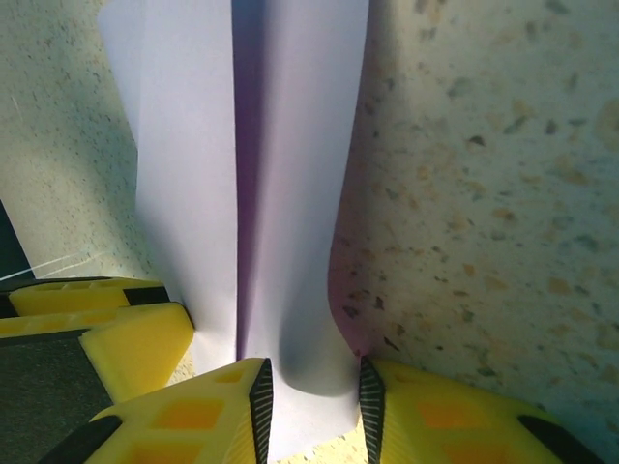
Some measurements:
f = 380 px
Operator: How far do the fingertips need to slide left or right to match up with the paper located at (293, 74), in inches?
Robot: left: 0.2 inches
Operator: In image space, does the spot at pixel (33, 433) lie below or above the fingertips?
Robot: below
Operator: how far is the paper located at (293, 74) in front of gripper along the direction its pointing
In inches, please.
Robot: 0.5 inches
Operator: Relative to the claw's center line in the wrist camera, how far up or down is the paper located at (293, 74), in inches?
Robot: up: 2.7 inches
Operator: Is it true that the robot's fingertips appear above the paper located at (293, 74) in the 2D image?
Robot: no
